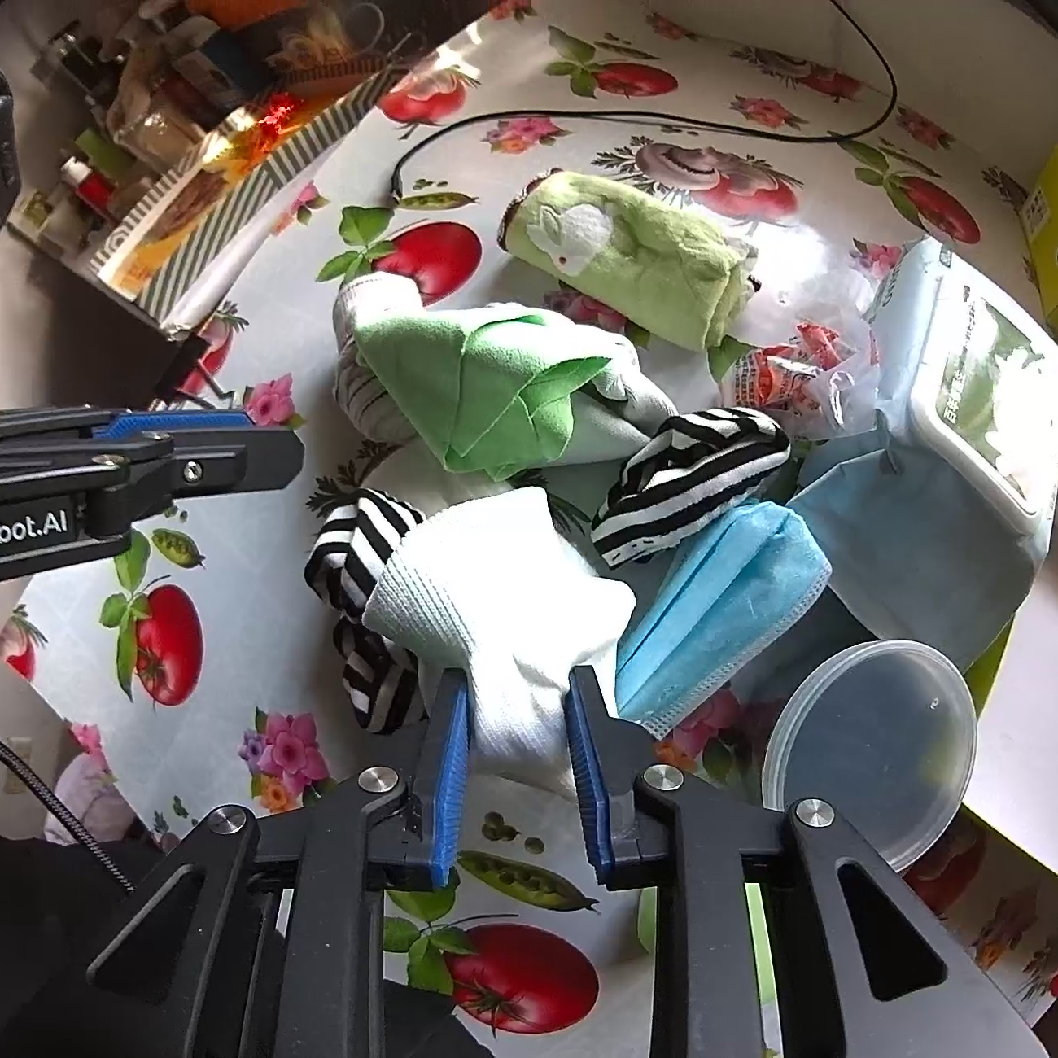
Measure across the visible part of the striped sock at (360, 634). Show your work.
Physical span ≈ 7.7 cm
Edges: (356, 718), (368, 489)
Span in pixels = √((368 - 356)² + (718 - 489)²) = 229 px
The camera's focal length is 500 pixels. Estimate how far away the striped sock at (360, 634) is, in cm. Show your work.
Depth = focal length × physical span / span in pixels = 500 × 7.7 / 229 = 16.8 cm
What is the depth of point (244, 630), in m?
0.217
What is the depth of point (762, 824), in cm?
6.7
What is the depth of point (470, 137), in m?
0.257
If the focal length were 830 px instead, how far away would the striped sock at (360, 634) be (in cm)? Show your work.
Depth = focal length × physical span / span in pixels = 830 × 7.7 / 229 = 27.9 cm
